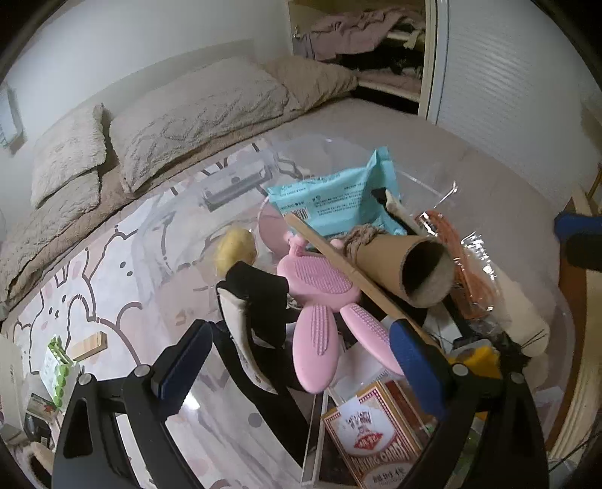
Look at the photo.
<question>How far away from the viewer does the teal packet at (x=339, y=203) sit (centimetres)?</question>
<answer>About 22.9 centimeters.</answer>
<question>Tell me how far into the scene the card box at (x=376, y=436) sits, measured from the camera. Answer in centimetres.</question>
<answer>About 10.0 centimeters.</answer>
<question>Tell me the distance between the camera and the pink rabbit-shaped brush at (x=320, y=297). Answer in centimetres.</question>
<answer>About 16.6 centimeters.</answer>
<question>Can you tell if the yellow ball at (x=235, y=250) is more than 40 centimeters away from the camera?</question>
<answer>Nope.</answer>
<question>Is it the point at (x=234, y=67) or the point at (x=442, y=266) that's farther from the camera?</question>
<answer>The point at (x=234, y=67).</answer>
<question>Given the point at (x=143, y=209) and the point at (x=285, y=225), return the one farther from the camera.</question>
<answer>The point at (x=143, y=209).</answer>
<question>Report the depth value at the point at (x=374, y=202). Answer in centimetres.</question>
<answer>About 23.1 centimeters.</answer>
